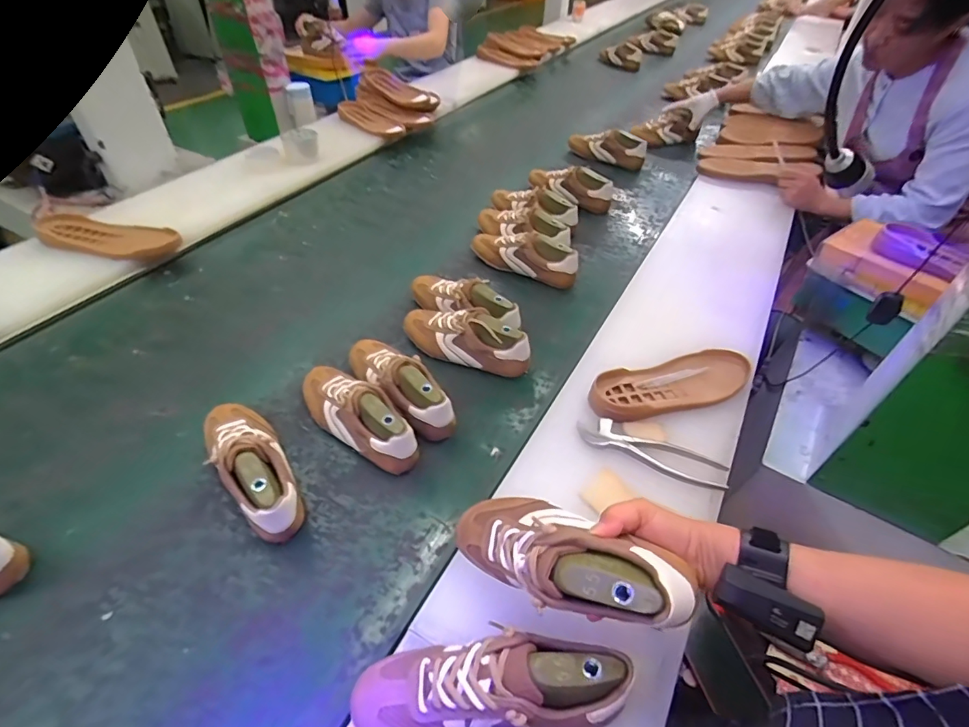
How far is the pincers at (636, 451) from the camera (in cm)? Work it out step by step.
Edge pixels: (577, 429), (728, 486)
Real span: about 21.2 cm
Span in the image = sqrt((728 - 577)^2 + (486 - 429)^2) = 161 px
Focal length: about 480 px
Depth = focal length * real span / span in the image = 480 * 21.2 / 161 = 63.2 cm
